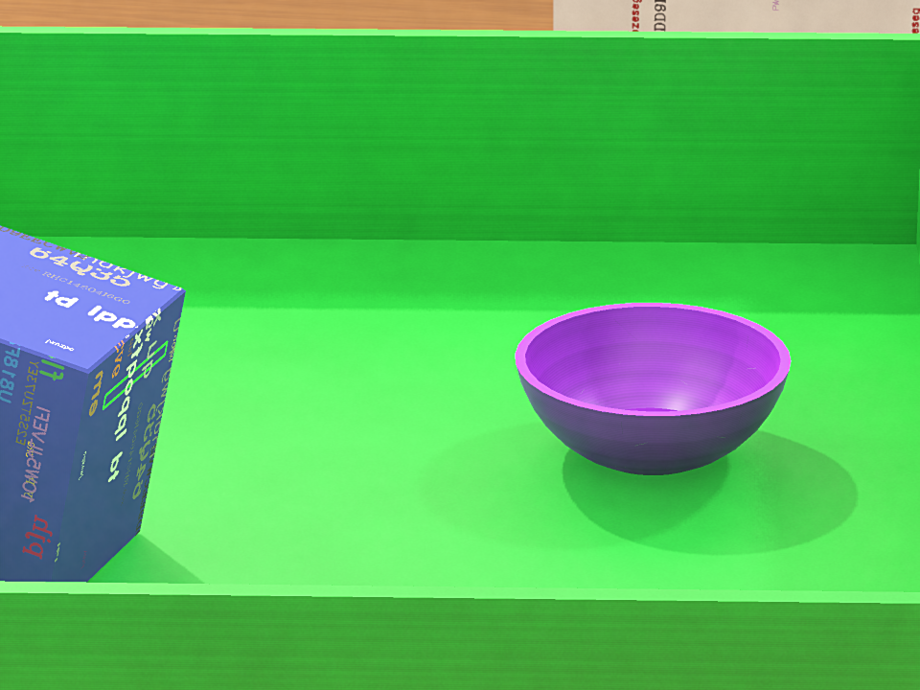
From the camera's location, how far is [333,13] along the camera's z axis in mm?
3627

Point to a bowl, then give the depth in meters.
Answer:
[652, 378], 1.264 meters

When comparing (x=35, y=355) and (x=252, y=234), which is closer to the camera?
(x=35, y=355)

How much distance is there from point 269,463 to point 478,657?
0.784 feet

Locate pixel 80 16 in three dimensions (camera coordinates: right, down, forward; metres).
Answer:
(-0.328, -0.284, 3.622)

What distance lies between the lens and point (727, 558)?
1.177m

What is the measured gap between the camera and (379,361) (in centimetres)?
130.1

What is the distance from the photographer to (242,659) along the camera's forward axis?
100.9 cm

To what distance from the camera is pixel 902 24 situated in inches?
116.43

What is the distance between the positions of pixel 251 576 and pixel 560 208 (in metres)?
0.259

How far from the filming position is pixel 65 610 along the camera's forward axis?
3.299 ft

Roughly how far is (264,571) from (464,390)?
0.133 m

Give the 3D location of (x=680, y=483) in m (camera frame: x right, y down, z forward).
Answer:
(0.065, 0.040, 1.221)

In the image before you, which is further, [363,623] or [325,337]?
[325,337]

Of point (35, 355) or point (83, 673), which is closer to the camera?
point (83, 673)

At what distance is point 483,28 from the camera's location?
359.2 centimetres

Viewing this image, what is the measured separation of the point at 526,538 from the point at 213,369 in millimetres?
151

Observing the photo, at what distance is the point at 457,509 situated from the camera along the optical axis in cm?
120.6
